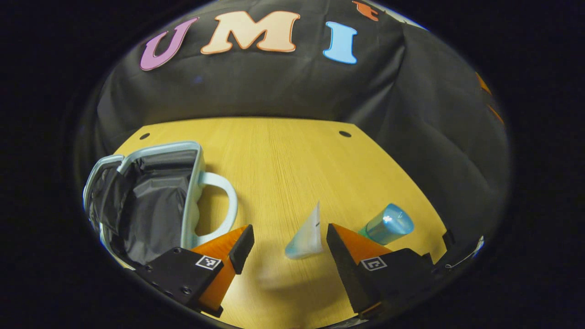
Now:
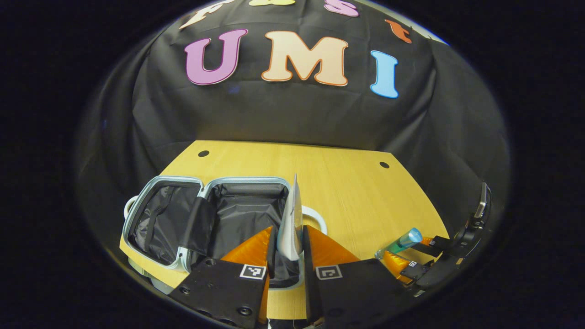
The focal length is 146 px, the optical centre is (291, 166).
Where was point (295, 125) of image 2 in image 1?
[236, 96]
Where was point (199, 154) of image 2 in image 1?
[140, 137]
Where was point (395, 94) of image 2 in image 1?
[353, 60]
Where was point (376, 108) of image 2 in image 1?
[331, 74]
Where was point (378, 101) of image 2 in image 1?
[333, 66]
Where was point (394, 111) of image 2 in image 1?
[353, 77]
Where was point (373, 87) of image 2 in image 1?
[326, 52]
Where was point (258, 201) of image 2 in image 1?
[173, 174]
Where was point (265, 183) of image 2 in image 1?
[179, 150]
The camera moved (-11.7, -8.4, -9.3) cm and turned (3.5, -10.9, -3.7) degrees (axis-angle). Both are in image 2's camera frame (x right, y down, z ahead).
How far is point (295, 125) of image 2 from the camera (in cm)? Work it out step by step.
Match in image 1: (236, 96)
Lens distortion: too large to triangulate
Estimated depth ≈ 61.3 cm
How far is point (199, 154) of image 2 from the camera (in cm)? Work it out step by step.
Match in image 1: (140, 137)
Lens distortion: too large to triangulate
Estimated depth ≈ 57.0 cm
